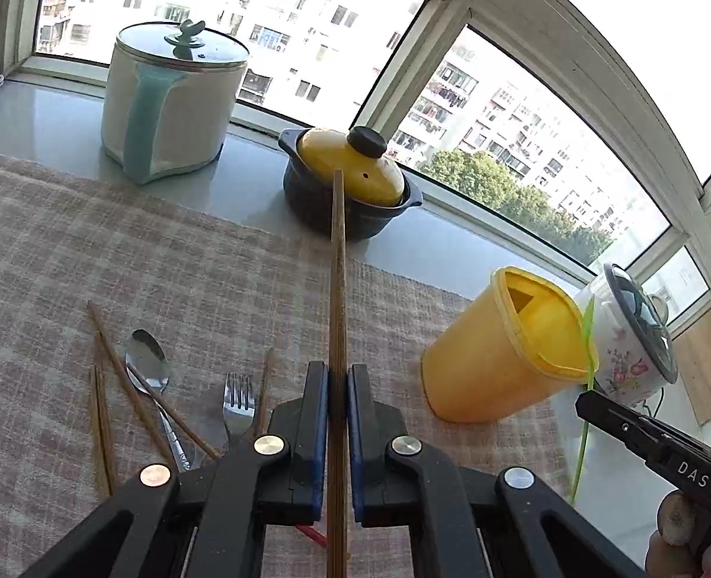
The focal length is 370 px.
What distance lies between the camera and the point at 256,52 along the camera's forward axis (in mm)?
467

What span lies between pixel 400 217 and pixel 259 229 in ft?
0.834

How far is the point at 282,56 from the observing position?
47.6 centimetres

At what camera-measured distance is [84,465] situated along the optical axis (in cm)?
17.9

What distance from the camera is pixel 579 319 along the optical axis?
0.352 metres

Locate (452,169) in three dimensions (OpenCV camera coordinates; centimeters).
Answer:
(18.7, -22.5, 65.4)

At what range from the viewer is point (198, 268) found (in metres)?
0.330

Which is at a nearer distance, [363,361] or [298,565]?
[298,565]

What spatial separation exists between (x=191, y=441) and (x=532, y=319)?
36.9cm

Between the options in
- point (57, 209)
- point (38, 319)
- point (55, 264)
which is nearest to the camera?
point (38, 319)

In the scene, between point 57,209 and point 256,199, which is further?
point 256,199

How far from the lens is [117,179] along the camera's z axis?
34.1cm

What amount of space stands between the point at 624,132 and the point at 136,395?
2.667 ft

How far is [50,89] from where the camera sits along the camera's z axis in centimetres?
36.9

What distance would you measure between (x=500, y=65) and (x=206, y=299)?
1.844 ft

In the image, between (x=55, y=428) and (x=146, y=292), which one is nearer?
(x=55, y=428)

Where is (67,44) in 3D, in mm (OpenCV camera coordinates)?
(-498, -429, 376)

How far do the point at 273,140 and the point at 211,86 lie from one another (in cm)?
22.3

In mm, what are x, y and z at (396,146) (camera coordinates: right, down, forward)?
(74, -252, 613)

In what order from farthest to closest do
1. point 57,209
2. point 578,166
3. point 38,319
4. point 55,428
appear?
point 578,166 → point 57,209 → point 38,319 → point 55,428

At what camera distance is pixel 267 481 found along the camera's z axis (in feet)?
0.227

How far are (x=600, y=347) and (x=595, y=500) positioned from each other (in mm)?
254

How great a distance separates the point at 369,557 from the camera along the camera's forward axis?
0.236 metres
